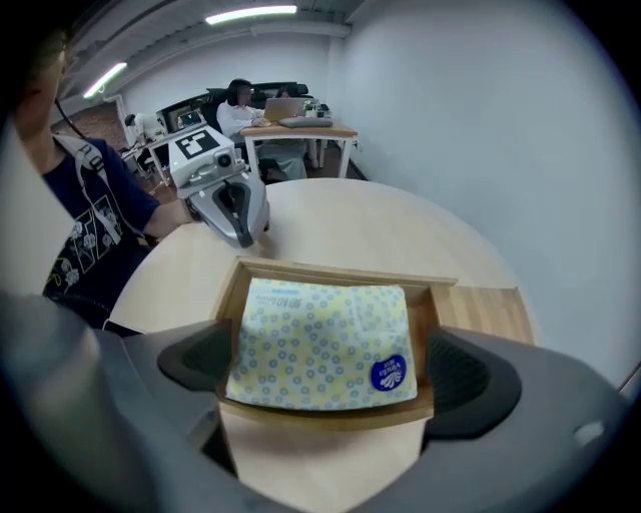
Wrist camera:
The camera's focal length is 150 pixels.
Camera-to-yellow-patterned tissue pack seen at (322,341) range, in inches? Roughly is fine.

Roughly 4 in.

Camera-to-spot at (311,301) range, in inches? Roughly is fine.

Roughly 4 in.

Camera-to-spot at (368,236) range, in inches? Roughly is fine.

Roughly 11 in.

Camera-to-spot at (436,292) range, in inches? Roughly is fine.

Roughly 5 in.

Camera-to-spot at (290,154) range, in inches? Roughly is fine.

Roughly 46 in.

